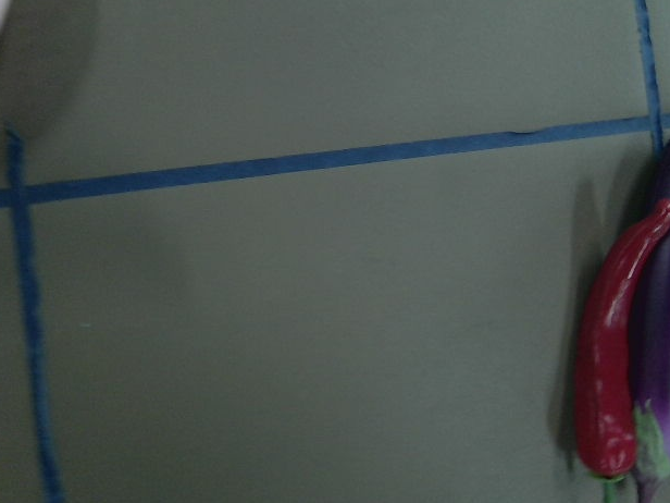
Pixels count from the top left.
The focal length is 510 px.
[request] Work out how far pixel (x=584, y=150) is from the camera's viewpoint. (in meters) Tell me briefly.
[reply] The z-distance from the camera to pixel (x=584, y=150) is 0.339 meters.
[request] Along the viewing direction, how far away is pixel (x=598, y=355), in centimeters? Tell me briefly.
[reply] From where the picture was taken, pixel (x=598, y=355) is about 32.0 centimeters away.
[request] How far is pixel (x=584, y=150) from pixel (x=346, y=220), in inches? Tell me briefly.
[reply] Pixel (x=584, y=150) and pixel (x=346, y=220) are 6.7 inches apart.
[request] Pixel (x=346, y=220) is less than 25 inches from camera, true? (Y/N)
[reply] Y.
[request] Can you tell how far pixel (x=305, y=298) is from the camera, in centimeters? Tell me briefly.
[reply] Pixel (x=305, y=298) appears at a camera distance of 30.2 centimeters.
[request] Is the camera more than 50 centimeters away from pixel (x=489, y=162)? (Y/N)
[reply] N.
